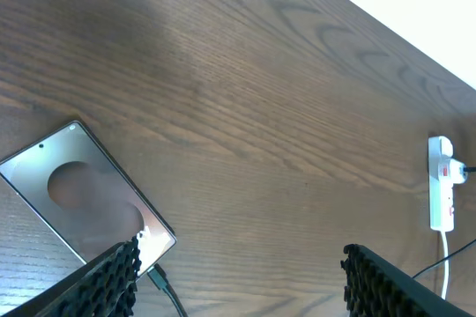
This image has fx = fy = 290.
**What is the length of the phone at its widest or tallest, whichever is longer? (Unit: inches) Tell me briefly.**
6.4 inches.

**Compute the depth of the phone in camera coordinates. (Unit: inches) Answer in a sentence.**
That's 10.5 inches.

